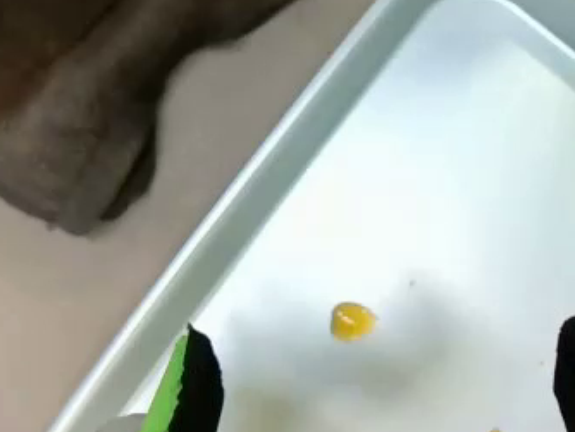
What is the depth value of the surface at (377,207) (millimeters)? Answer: 252 mm
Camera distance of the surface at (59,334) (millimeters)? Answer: 247 mm
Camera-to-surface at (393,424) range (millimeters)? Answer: 246 mm
